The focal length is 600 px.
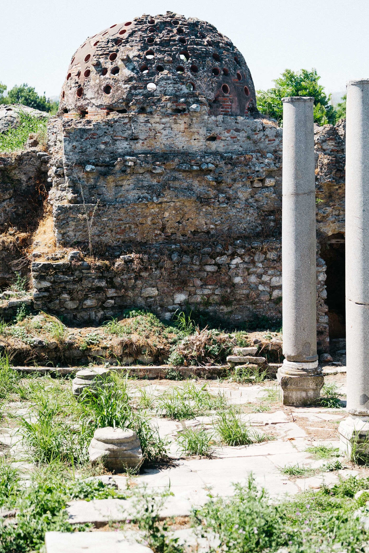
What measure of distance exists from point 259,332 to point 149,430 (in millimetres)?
5489

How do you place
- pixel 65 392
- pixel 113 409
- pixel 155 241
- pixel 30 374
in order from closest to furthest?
pixel 113 409 → pixel 65 392 → pixel 30 374 → pixel 155 241

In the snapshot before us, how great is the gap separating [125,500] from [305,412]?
395 cm

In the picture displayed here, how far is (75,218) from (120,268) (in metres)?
1.47

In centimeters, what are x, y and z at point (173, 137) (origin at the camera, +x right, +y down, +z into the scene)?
(-24, -309, 1314)

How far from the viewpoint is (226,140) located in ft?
43.7

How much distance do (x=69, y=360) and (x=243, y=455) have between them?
493 cm

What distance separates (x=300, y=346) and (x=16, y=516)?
4.93 metres

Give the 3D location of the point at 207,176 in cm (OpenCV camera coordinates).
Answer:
(51, -219, 1291)

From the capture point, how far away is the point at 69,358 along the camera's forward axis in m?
10.9

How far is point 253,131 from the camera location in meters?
13.4

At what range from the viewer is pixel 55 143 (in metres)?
13.9

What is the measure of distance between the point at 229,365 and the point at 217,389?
1005 mm

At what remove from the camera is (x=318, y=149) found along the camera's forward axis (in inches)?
513

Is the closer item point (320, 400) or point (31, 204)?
point (320, 400)

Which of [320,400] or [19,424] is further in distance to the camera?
[320,400]

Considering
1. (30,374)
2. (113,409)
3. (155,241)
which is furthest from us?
(155,241)

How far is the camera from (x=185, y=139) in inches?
519

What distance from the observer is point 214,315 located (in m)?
12.3

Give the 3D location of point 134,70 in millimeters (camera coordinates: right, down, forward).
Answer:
(-1133, -4708, 13440)

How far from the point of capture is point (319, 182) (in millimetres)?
12797

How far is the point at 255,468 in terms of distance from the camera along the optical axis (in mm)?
6283

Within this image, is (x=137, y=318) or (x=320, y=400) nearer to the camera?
(x=320, y=400)
